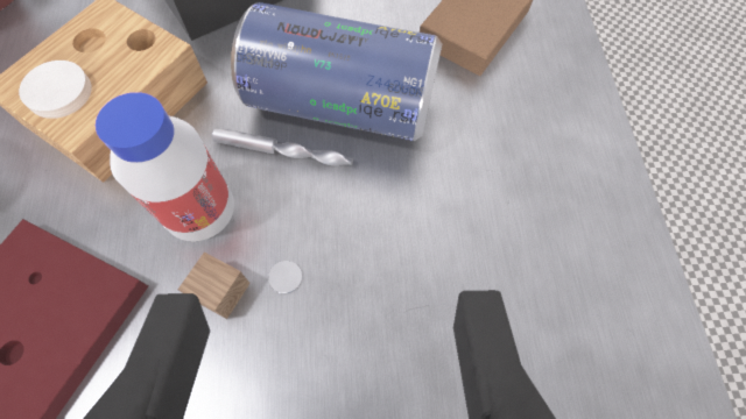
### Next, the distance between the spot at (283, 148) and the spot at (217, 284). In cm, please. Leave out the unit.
10

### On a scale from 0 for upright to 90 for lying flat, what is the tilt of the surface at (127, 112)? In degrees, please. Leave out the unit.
90

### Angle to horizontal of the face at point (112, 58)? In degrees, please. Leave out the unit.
0

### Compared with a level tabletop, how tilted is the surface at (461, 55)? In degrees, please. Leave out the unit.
90

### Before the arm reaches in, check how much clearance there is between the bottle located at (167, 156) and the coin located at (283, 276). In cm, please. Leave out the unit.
4

